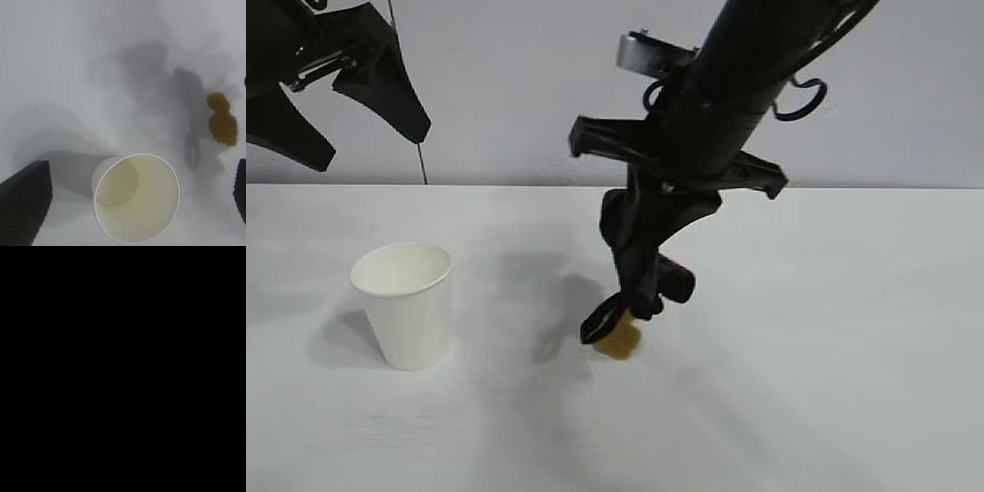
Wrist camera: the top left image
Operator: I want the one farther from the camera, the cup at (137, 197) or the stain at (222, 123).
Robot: The farther one is the stain.
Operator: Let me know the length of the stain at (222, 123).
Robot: Around 6.2 cm long.
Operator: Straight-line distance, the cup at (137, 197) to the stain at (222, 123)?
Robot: Somewhere around 13.4 cm.
